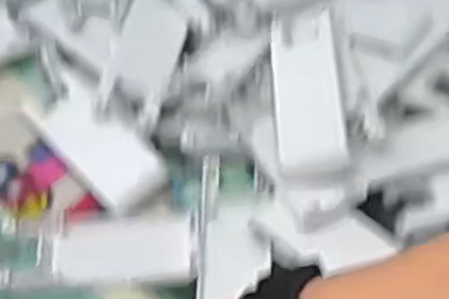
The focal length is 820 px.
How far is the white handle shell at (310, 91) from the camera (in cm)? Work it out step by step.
Endpoints: (297, 14), (315, 175)
Real size ≈ 9.0 cm
Apparent size = √((315 - 297)² + (175 - 14)²) = 162 px
Distance from the camera = focal length · real size / apparent size = 820 · 9.0 / 162 = 45.6 cm
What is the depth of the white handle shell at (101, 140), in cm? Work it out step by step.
Endpoints: (30, 100), (131, 210)
Real size ≈ 8.7 cm
Apparent size = √((131 - 30)² + (210 - 100)²) = 149 px
Distance from the camera = focal length · real size / apparent size = 820 · 8.7 / 149 = 47.9 cm
